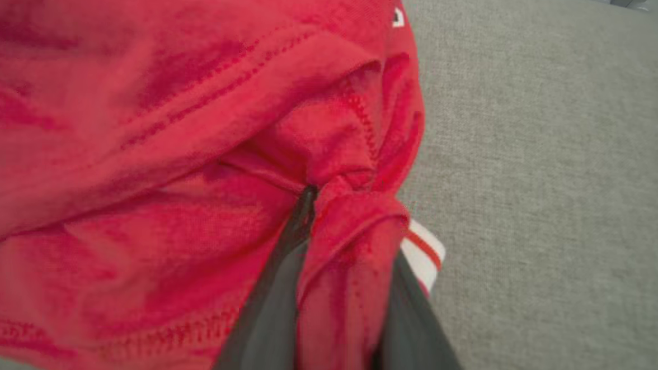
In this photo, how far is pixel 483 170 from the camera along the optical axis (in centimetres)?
9.3

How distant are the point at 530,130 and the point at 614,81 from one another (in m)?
0.053

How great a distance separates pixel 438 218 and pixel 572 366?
0.052 metres

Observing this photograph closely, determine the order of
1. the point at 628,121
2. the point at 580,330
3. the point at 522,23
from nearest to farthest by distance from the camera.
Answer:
the point at 580,330 < the point at 628,121 < the point at 522,23

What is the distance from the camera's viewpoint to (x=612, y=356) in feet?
0.235

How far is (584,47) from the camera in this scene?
0.117 m

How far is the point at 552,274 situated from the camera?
80 millimetres

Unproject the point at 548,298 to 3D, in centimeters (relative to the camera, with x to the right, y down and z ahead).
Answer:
(6.3, 3.3, 7.7)

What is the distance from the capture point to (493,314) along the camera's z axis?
7.6cm

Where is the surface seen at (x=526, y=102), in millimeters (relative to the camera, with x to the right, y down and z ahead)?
(77, -33, 104)

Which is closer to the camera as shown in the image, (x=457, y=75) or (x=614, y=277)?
(x=614, y=277)

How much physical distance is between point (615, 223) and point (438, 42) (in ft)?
0.307

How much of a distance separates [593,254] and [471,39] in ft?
0.313

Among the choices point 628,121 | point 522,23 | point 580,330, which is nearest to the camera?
point 580,330

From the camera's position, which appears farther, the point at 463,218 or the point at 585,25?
the point at 585,25

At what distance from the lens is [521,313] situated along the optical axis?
0.076 meters

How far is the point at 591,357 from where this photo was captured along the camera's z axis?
7.2 cm

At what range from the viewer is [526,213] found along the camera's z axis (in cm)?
8.7

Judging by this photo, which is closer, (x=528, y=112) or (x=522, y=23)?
(x=528, y=112)

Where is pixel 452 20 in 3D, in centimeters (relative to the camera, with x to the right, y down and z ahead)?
(5.8, -7.7, 12.3)

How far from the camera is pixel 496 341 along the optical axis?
0.074 meters

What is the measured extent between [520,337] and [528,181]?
0.160 feet

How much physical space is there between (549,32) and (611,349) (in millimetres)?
129
